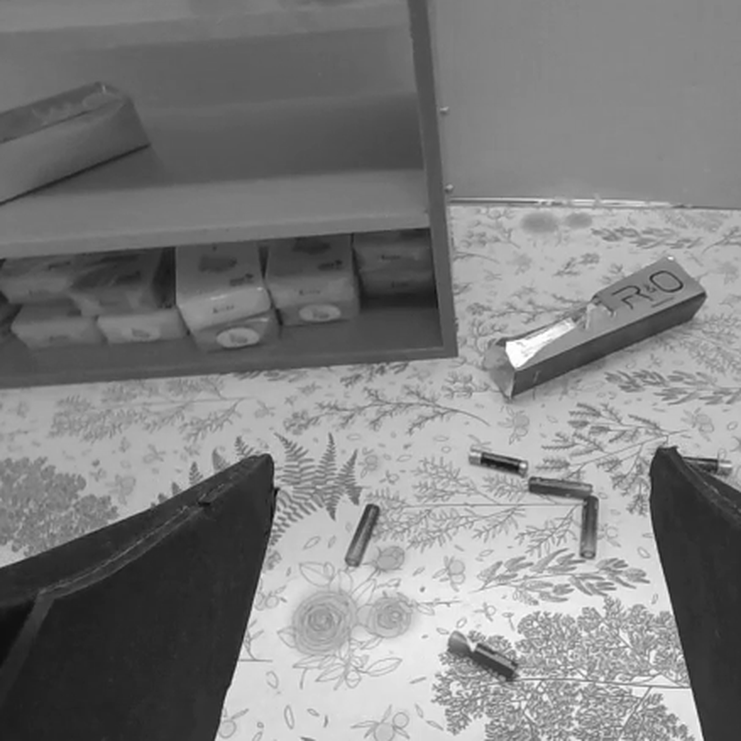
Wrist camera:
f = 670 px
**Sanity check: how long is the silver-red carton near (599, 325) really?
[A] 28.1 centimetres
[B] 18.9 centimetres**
B

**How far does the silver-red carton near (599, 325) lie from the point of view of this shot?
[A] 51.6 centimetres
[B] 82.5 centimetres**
A

